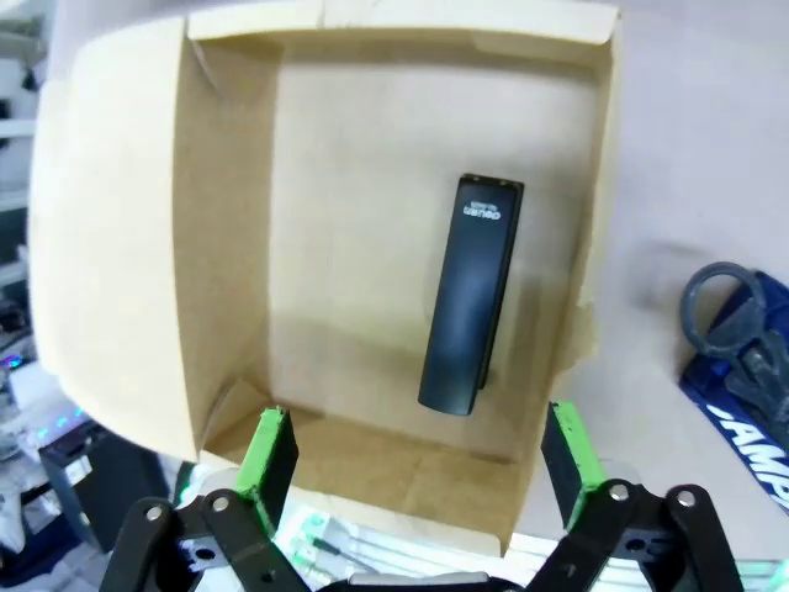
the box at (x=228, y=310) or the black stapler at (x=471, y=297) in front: The black stapler
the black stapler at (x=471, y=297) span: 11.9 centimeters
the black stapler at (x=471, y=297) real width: 3.1 centimeters
